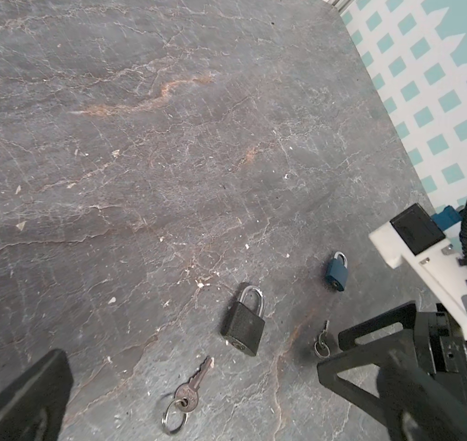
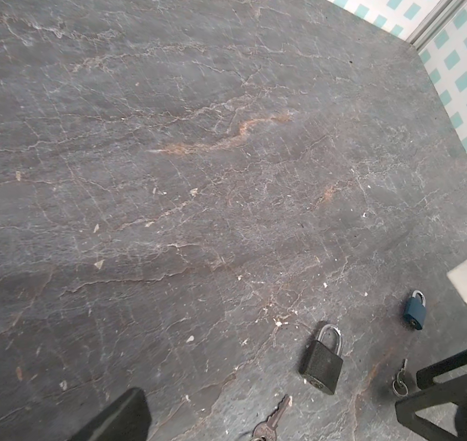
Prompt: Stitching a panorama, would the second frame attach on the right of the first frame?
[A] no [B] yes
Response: [A] no

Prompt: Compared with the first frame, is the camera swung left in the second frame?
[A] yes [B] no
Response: [A] yes

